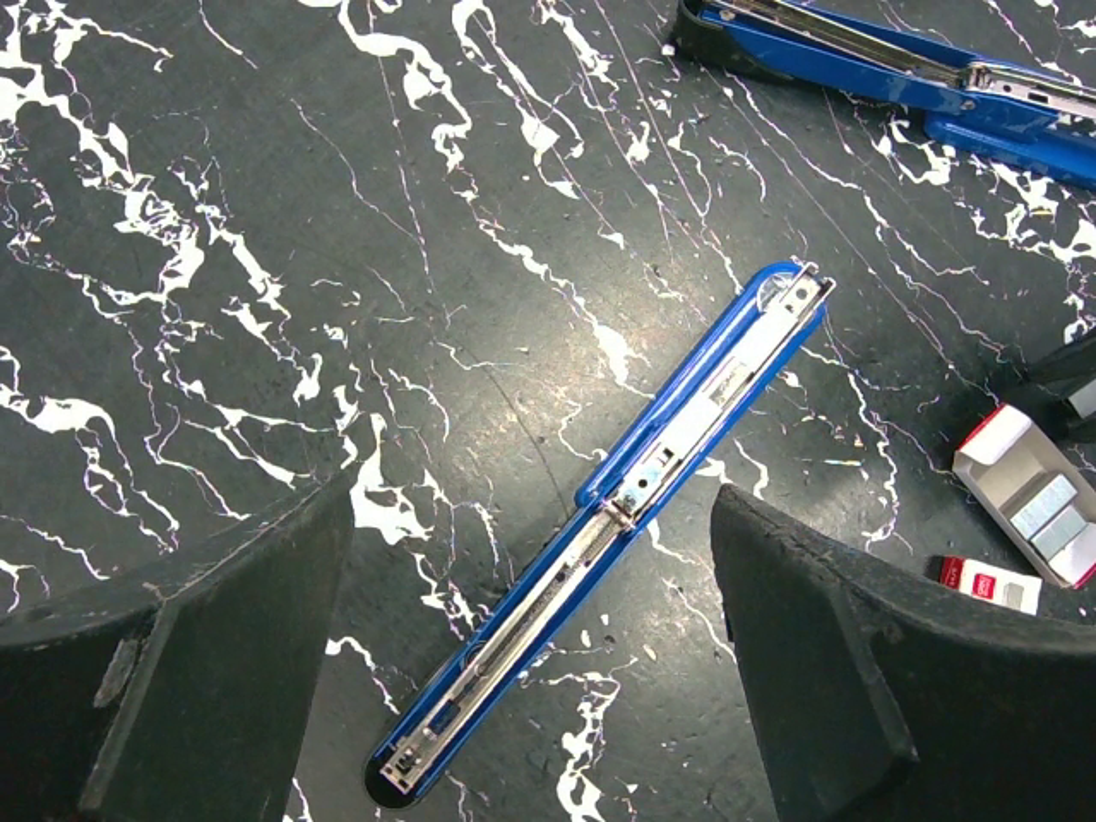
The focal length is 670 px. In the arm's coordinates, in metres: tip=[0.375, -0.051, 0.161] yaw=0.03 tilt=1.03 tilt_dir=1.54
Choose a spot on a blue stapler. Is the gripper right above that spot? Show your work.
Blue stapler: at (1024, 119)
Spot straight below the gripper: (498, 510)
Gap right in the picture ≈ 0.247 m
Gap up in the picture ≈ 0.184 m
Picture right, in the arm's axes = (cos(yaw), sin(yaw)) = (cos(0.03), sin(0.03)) = (1.000, 0.030)
Picture up, in the arm's axes = (-sin(yaw), cos(yaw)) = (-0.030, 1.000)
Move = gap right · picture right + gap up · picture up = 0.247 · (1.000, 0.030) + 0.184 · (-0.030, 1.000) = (0.241, 0.191) m
New position = tip + move = (0.375, -0.051) + (0.241, 0.191) = (0.616, 0.140) m
Distance to move = √(0.241² + 0.191²) = 0.308 m
Lined up (within 0.02 m)? 0.308 ≥ 0.02, so no
